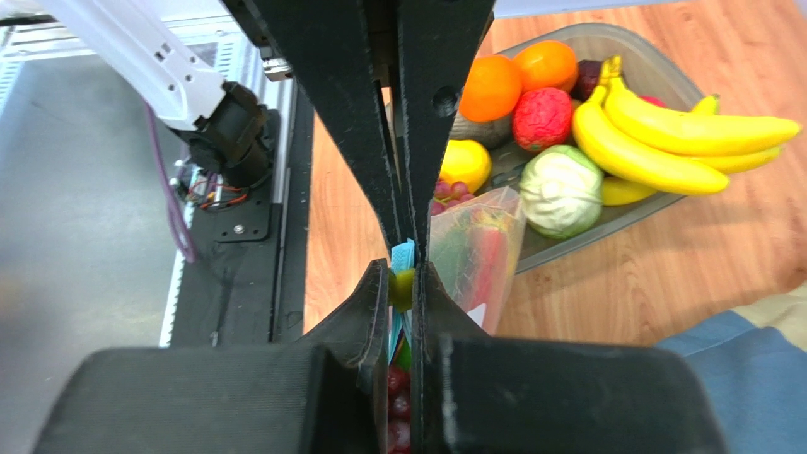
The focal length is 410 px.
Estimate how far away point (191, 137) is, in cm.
41.5
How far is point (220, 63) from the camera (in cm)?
63.7
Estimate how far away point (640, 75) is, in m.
0.481
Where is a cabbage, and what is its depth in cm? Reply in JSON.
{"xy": [562, 177], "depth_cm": 40.0}
